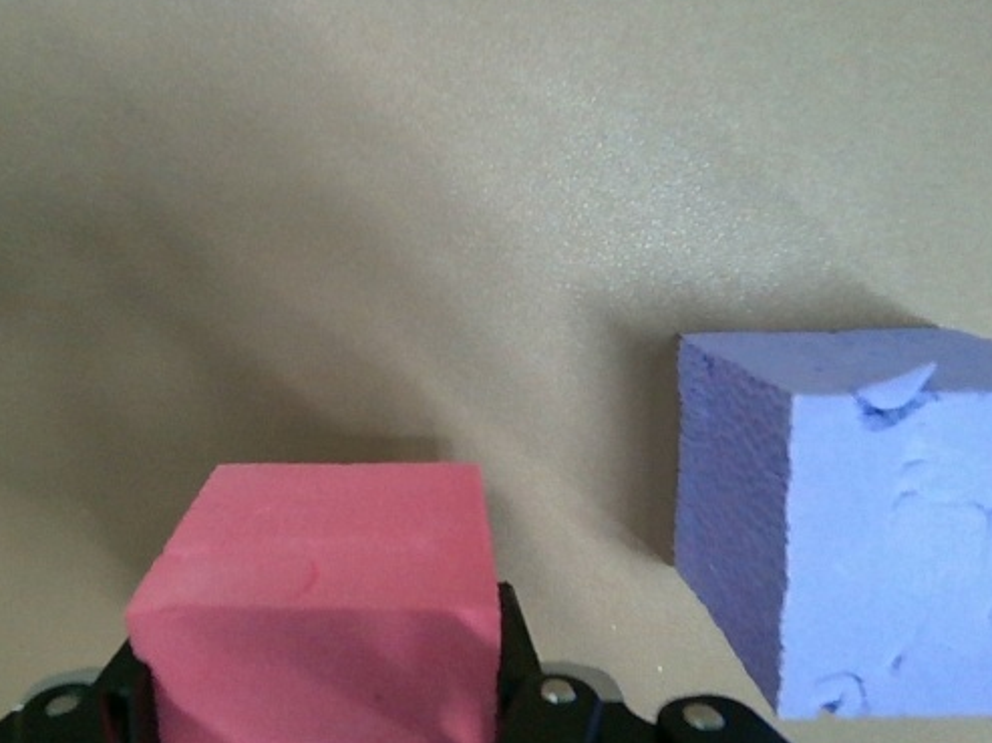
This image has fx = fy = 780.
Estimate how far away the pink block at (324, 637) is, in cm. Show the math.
Real size ~ 5.8 cm
Edge pixels: (131, 637), (498, 637)
Size in pixels = 498 - 131 = 367 px
Depth = focal length * real size / size in pixels = 780 * 5.8 / 367 = 12.3 cm
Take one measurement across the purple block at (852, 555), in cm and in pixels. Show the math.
Real size ~ 7.7 cm
Edge pixels: (852, 333), (852, 715)
Size in pixels = 715 - 333 = 382 px
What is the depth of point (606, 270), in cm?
18.2
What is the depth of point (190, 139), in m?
0.182
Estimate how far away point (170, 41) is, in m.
0.178
